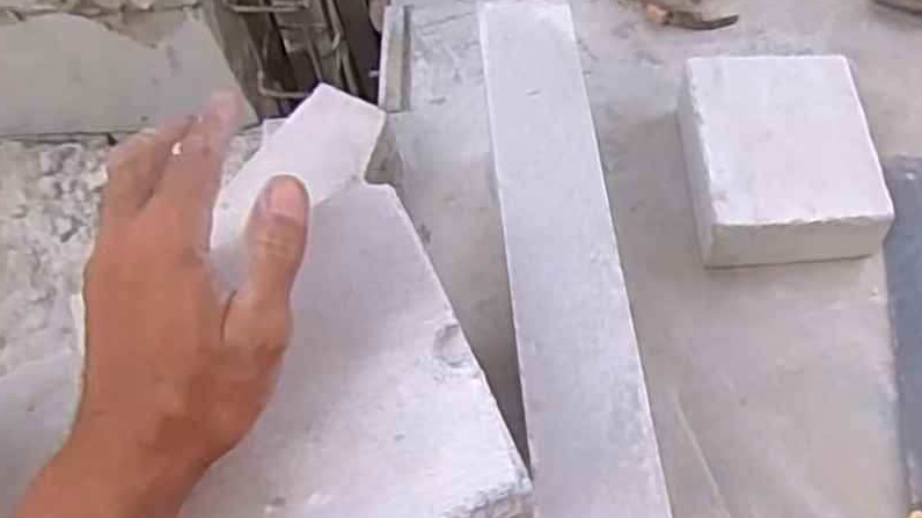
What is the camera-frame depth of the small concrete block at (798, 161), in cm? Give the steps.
Edges: (685, 164), (881, 165)
Actual size parallel to the image plane: about 18.3 cm
Apparent size = sqrt((881 - 685)^2 + (165 - 164)^2) = 196 px
Focal length: about 880 px
Distance = focal length * actual size / apparent size = 880 * 18.3 / 196 = 82.2 cm
